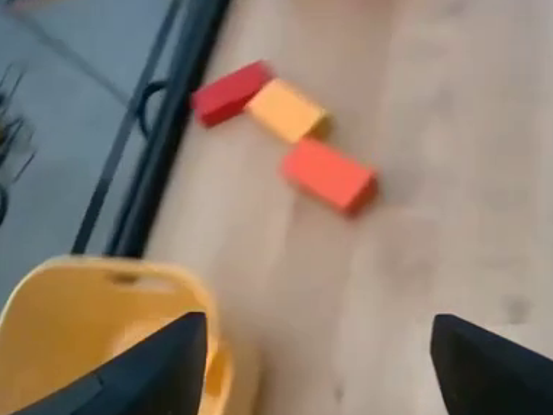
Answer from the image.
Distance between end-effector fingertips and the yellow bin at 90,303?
The fingertips are 22.1cm from the yellow bin at 90,303.
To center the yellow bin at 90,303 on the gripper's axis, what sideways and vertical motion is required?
In the end effector's frame, pointing the fingers straight at the yellow bin at 90,303 calls for a shift of 12.7cm to the left and 7.0cm down.
